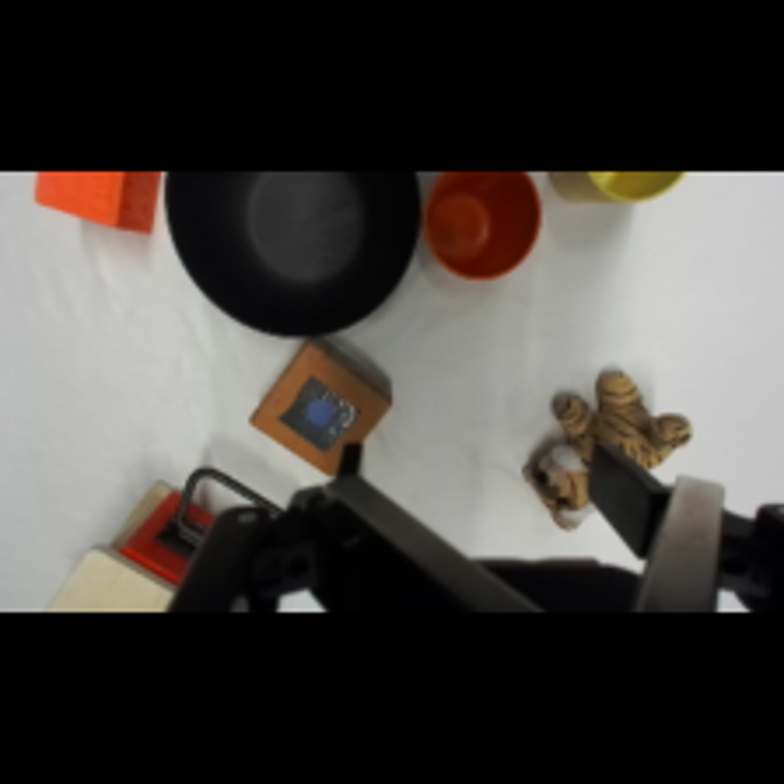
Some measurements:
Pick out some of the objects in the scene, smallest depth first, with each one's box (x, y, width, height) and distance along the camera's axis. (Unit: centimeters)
- orange block: [35, 172, 126, 62], 31.2 cm
- brown square box: [252, 343, 140, 133], 35.0 cm
- black bowl: [168, 172, 252, 164], 35.9 cm
- orange cup: [427, 172, 115, 108], 36.2 cm
- tiger plush toy: [525, 371, 168, 161], 38.2 cm

